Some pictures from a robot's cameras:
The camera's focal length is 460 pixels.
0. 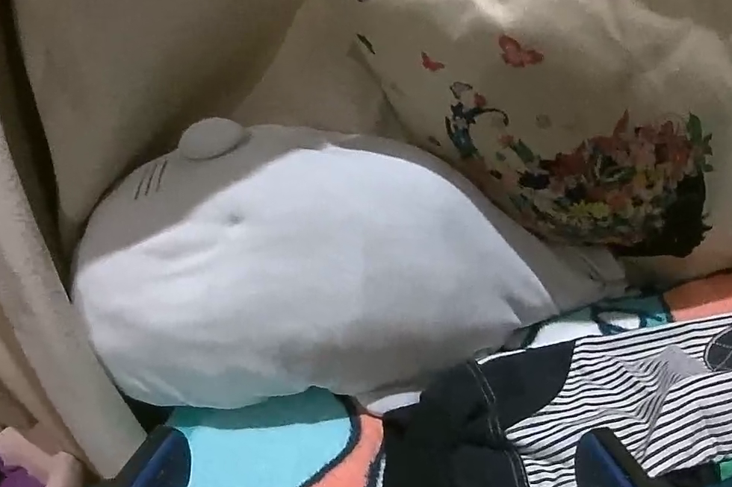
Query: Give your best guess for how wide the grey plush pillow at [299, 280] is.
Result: The real width of the grey plush pillow at [299, 280] is roughly 192mm.
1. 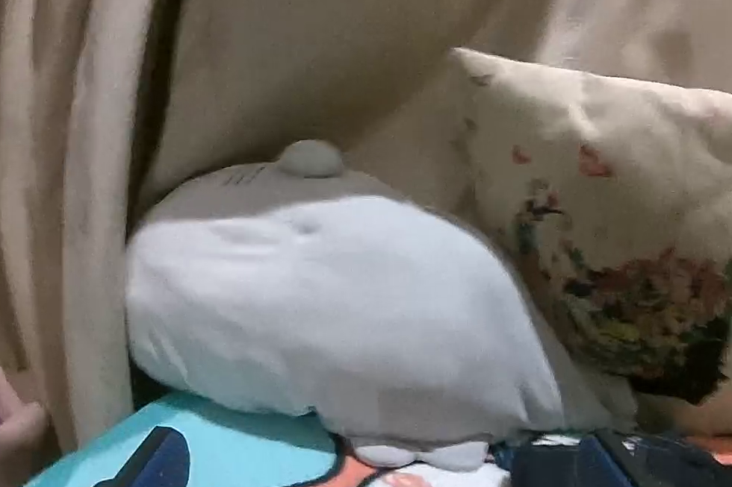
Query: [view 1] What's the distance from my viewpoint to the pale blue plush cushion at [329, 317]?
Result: The range from the camera to the pale blue plush cushion at [329, 317] is 308mm.
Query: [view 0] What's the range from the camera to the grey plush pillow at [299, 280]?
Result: Along the camera's viewing axis, the grey plush pillow at [299, 280] is 290mm out.
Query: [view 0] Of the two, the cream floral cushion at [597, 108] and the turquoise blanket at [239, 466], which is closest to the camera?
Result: Of the turquoise blanket at [239, 466] and the cream floral cushion at [597, 108], the one nearer the lens is the cream floral cushion.
